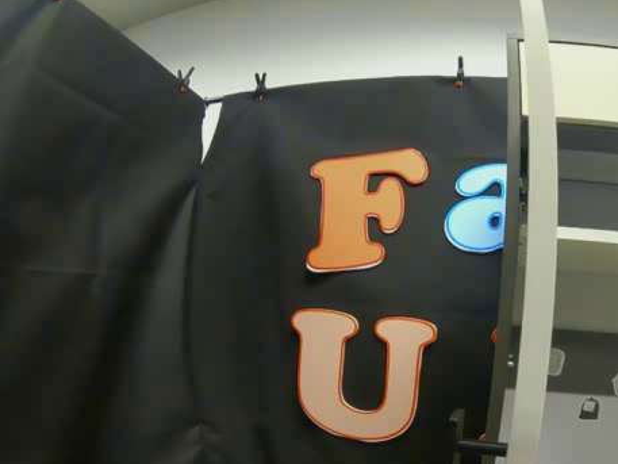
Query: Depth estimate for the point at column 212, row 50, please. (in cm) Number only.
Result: 144.2
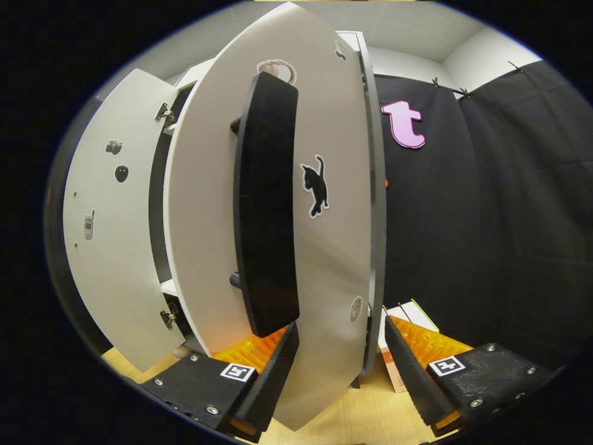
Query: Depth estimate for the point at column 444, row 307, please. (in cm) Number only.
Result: 58.8
